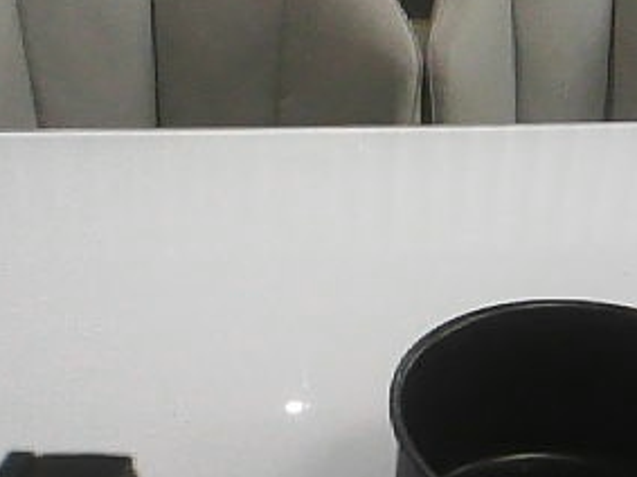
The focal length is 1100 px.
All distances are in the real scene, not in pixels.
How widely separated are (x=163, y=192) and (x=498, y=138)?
0.284 meters

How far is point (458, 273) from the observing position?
0.697 metres

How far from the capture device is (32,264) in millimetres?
689

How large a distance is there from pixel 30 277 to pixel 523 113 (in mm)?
677

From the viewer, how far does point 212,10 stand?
3.718ft

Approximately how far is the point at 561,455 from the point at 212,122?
72.2 centimetres

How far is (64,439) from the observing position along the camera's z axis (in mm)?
537

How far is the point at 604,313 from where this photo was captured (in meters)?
0.481

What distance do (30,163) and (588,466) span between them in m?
0.479

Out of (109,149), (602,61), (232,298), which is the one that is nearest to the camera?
(232,298)

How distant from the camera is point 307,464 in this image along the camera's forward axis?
0.520 metres

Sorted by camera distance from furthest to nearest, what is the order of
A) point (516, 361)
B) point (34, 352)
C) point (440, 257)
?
point (440, 257) → point (34, 352) → point (516, 361)

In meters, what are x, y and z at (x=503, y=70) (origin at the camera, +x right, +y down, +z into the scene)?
(0.196, -0.178, 1.165)

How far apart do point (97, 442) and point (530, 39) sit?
79.3 cm

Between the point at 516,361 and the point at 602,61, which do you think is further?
the point at 602,61

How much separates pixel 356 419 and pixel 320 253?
7.17 inches

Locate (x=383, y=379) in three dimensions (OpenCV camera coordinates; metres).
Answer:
(0.035, 0.075, 0.587)

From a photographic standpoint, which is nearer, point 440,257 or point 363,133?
point 440,257

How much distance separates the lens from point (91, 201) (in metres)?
0.767

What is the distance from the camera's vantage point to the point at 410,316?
64.9cm

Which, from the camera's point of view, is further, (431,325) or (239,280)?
(239,280)

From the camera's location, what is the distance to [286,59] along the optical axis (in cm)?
112.8

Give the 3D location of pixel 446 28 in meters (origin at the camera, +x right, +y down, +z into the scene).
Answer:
(0.128, -0.210, 1.104)
